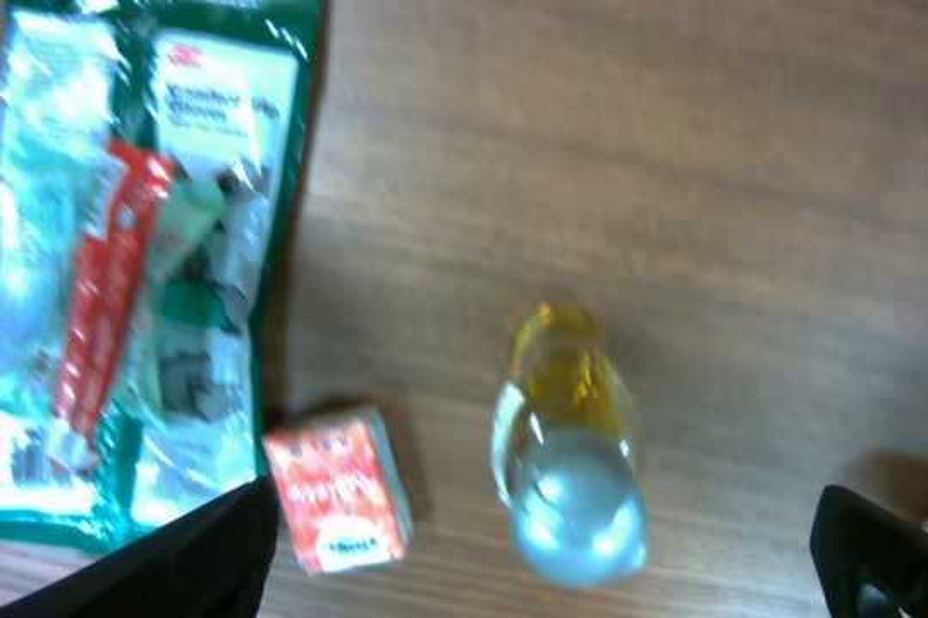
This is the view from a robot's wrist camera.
Q: The green glove package at x=158, y=86 is on the left or the right of the end effector?
A: Left.
Q: How far am I from the red packet at x=334, y=471, measured at the fingertips?
A: Approx. 0.200 m.
Q: What distance separates the green glove package at x=158, y=86 from the camera?
A: Approx. 0.249 m.
Q: How much do I need to move up or down, in my own frame, to center the gripper on the green glove package at x=158, y=86?
A: Up by 0.059 m.
